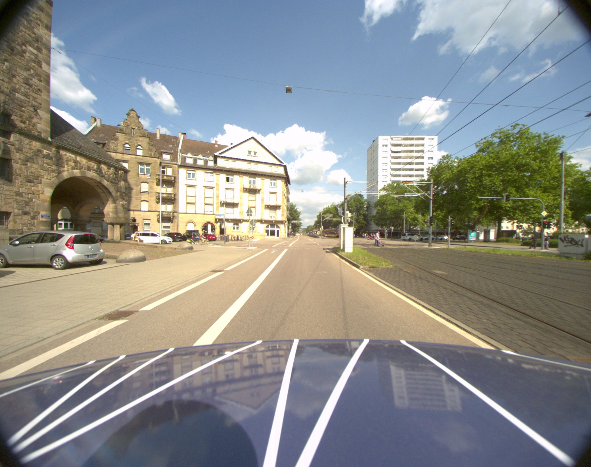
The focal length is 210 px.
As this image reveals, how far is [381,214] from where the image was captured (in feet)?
253

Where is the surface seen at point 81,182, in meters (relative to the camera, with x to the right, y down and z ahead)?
(-16.10, -4.00, 15.52)

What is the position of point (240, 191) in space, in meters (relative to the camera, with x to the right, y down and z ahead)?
(-12.82, -10.07, 47.38)

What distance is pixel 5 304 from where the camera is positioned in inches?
198

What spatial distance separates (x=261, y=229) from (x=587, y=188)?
74.4 m

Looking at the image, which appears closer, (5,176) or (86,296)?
(86,296)

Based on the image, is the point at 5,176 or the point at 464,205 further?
the point at 464,205

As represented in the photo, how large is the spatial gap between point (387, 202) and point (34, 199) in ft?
258

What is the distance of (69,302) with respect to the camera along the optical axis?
17.3 feet

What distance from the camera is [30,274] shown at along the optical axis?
804 centimetres

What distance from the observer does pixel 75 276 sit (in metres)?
8.10

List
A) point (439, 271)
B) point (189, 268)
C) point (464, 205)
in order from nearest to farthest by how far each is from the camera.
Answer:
point (439, 271) → point (189, 268) → point (464, 205)

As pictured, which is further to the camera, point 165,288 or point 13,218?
point 13,218

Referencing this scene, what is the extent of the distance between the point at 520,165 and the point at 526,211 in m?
11.3

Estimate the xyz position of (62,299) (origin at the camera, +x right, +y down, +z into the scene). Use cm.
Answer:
(-613, 166, 543)

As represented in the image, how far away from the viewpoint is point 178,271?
9589mm

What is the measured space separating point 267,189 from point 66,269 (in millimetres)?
43398

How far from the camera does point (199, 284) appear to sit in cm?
735

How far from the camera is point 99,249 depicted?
966cm

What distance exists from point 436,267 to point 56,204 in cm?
2716

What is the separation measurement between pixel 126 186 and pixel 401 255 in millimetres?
22931

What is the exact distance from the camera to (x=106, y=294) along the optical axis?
234 inches

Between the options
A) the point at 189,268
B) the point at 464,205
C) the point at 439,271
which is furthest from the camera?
the point at 464,205
